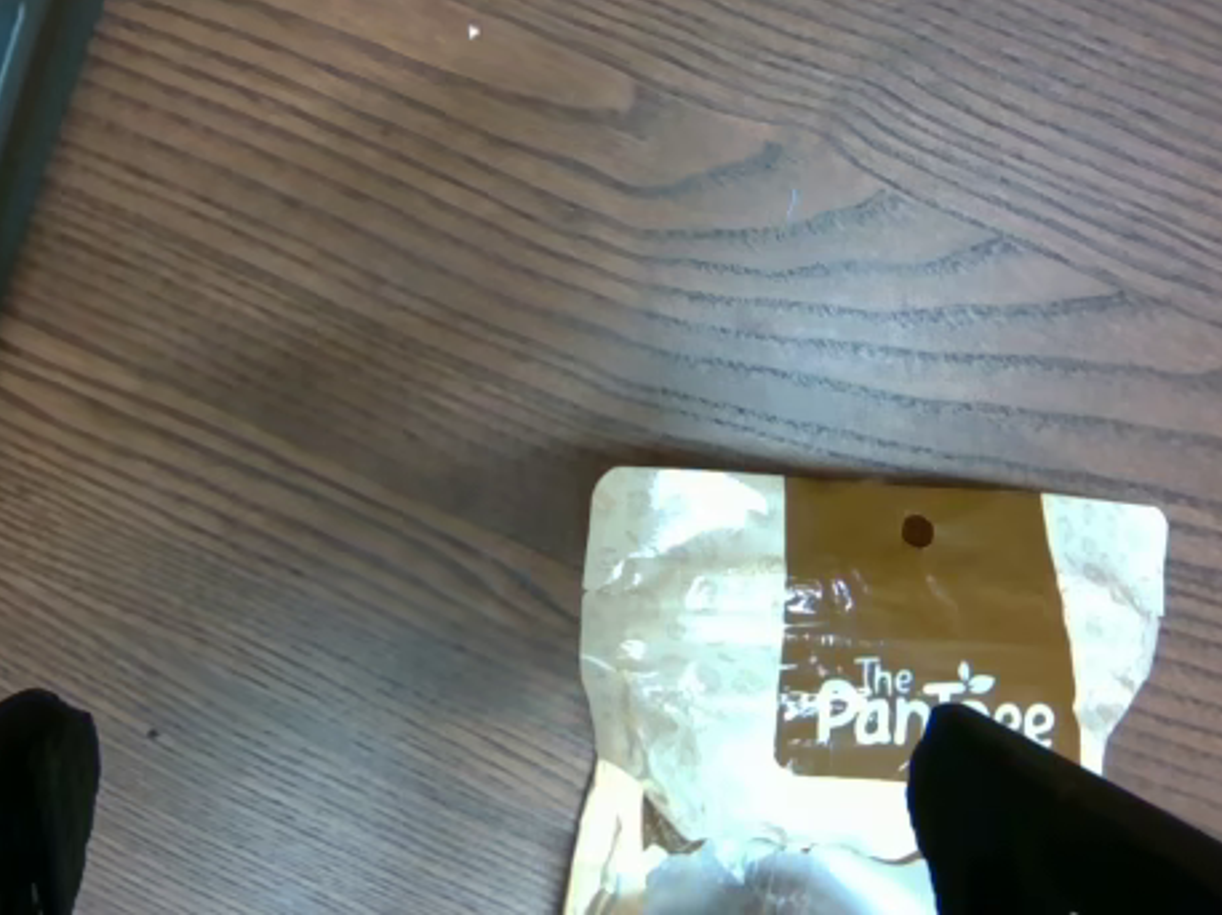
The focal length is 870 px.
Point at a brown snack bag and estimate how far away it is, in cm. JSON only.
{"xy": [812, 606], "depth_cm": 19.0}
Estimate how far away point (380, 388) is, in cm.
23.5
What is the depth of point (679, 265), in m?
0.225
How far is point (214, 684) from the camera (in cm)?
24.9
